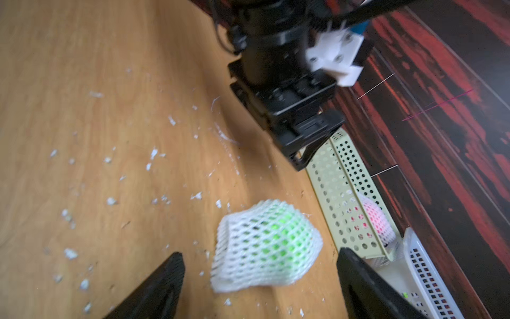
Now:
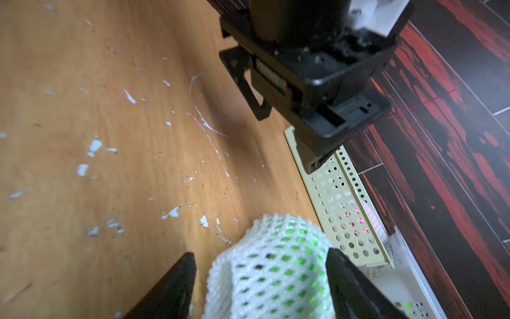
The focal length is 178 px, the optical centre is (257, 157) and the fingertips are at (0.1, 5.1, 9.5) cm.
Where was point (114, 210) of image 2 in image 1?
[164, 190]
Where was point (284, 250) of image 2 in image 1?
[264, 218]
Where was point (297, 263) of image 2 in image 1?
[271, 227]
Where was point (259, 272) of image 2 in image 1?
[245, 229]
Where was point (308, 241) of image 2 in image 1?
[284, 215]
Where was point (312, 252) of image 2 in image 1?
[285, 222]
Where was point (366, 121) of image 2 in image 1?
[319, 133]
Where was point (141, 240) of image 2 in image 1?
[179, 209]
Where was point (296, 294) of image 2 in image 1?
[270, 245]
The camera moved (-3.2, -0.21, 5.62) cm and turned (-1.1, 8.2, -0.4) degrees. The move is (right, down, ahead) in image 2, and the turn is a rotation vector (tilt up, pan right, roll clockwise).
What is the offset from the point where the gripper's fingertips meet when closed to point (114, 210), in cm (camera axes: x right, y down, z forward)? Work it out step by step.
Match in image 1: (164, 190)
Lens distortion: small
Corrected for the turn = (164, 190) rotated by (1.1, -8.2, 0.4) degrees = (129, 189)
Parallax in y = 189 - 210 = -21 px
Pixels from centre = 189 - 157 = 32 px
Depth = (focal length * move down - pixels from centre * move ahead) / parallax = (178 * (-0.21) - 32 * 5.62) / (-21) = (-37.38 - 179.84) / (-21) = -217.22 / (-21) = 10.3 cm
Right of the camera: about -8.3 cm
Down from the camera: about 2.8 cm
Offset = (right, down, depth) - fingertips = (-8.3, 2.8, 10.3) - (0.1, 5.1, 9.5) = (-8.4, -2.3, 0.8) cm
Would closing now pinch that exact spot? no
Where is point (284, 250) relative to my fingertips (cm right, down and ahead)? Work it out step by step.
Match in image 1: (264, 218)
Lens distortion: small
Corrected for the turn = (264, 218) rotated by (1.1, -8.2, 0.4) degrees = (238, 214)
Parallax in x = 238 - 284 = -46 px
Pixels from centre = 238 - 257 = -19 px
Depth = (focal length * move right - pixels from centre * move ahead) / parallax = (178 * (-3.2) - (-19) * 5.62) / (-46) = (-569.6 - (-106.78)) / (-46) = -462.82 / (-46) = 10.1 cm
Right of the camera: about 1.5 cm
Down from the camera: about 4.9 cm
Offset = (right, down, depth) - fingertips = (1.5, 4.9, 10.1) - (0.1, 5.1, 9.5) = (1.4, -0.2, 0.6) cm
Would closing now pinch that exact spot? maybe
